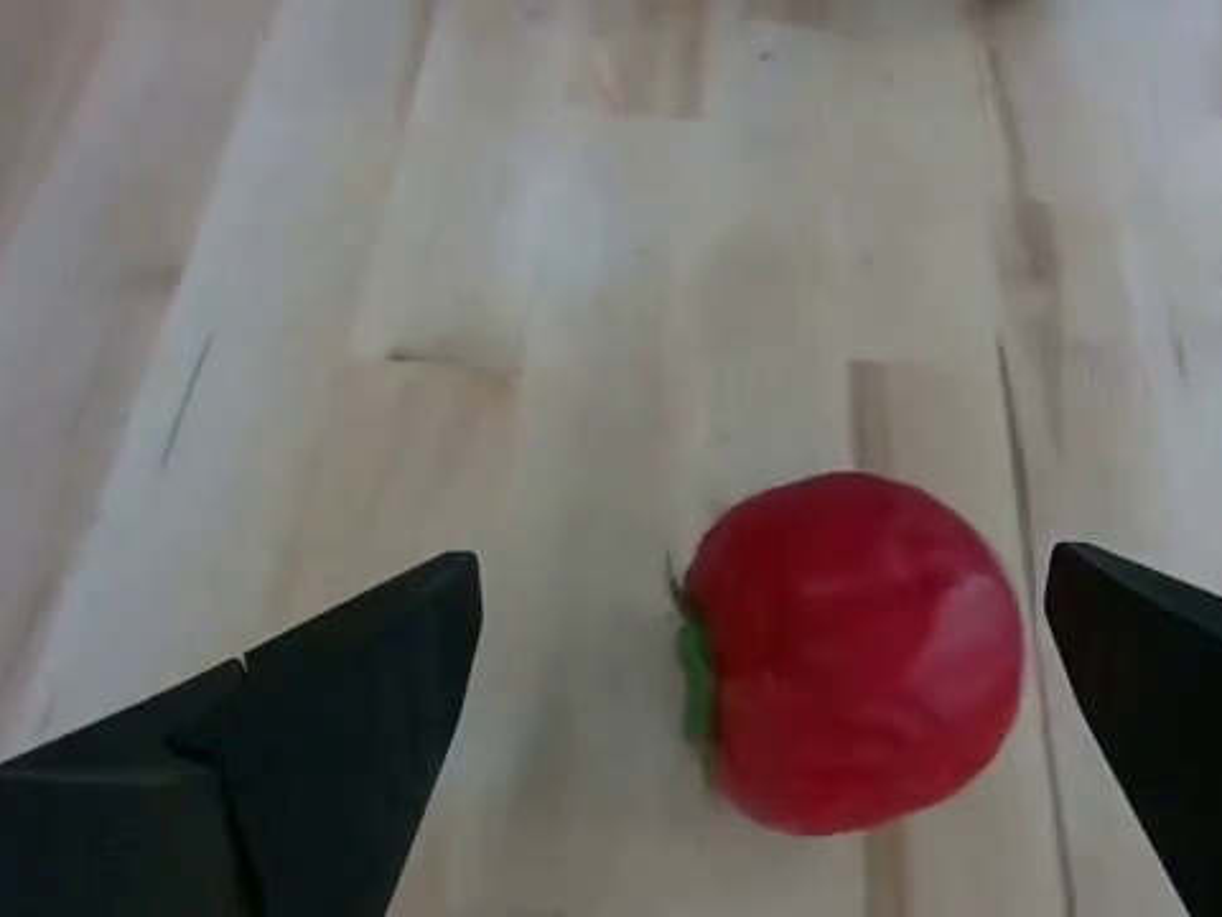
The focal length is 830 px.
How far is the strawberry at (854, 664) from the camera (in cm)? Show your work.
True size ≈ 6.3 cm
Edge pixels: (836, 472), (870, 829)
Size in pixels = sqrt((870 - 836)^2 + (829 - 472)^2) = 359 px
Depth = focal length * true size / size in pixels = 830 * 6.3 / 359 = 14.6 cm
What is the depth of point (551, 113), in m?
0.25
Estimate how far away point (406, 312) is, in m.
0.22
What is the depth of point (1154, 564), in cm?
21.2
